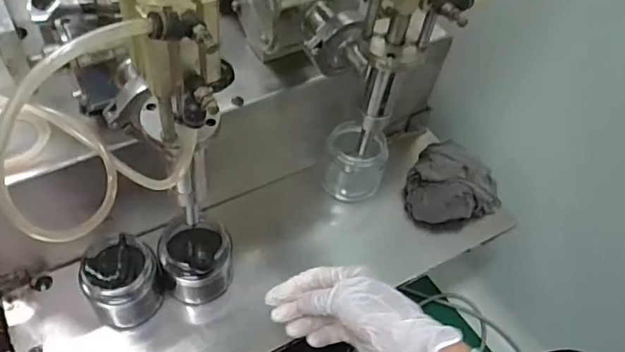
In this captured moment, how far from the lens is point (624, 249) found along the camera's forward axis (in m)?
0.680

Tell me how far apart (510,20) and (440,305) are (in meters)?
0.443

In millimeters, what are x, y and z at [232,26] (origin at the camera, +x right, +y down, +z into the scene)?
(-81, -148, 531)

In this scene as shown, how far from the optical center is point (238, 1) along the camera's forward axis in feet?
1.620

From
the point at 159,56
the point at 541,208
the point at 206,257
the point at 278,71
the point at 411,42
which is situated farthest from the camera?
the point at 541,208

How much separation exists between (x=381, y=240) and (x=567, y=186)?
0.984 feet

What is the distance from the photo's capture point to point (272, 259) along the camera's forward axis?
0.652m

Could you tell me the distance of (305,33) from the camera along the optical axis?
473mm

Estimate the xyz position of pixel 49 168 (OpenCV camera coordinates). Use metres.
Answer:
(-0.212, -0.006, 0.411)

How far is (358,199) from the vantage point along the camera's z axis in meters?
0.613

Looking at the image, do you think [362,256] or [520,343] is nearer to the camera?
[362,256]

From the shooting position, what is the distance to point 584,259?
73.2 cm

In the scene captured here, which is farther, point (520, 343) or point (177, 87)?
point (520, 343)

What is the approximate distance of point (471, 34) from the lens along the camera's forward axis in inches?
33.52

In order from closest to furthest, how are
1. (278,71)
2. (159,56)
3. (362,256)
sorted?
1. (159,56)
2. (278,71)
3. (362,256)

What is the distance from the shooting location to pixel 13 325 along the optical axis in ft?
1.517

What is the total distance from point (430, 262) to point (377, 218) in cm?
7.5

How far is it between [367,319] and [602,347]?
1.718 feet

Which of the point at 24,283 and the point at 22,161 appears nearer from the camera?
the point at 22,161

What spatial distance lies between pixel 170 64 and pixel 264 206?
380mm

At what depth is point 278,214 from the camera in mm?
641

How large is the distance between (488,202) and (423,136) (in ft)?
0.420

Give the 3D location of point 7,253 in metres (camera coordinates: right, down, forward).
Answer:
(-0.282, 0.071, 0.466)
